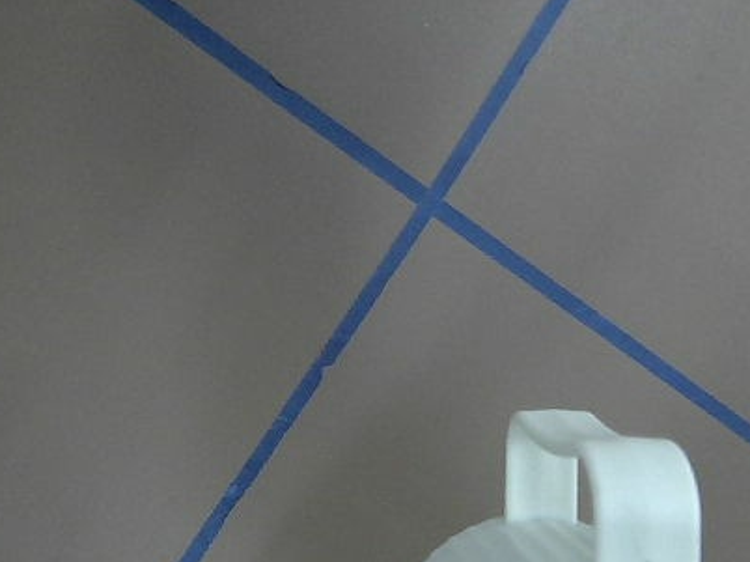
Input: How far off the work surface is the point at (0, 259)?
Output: about 0.0 cm
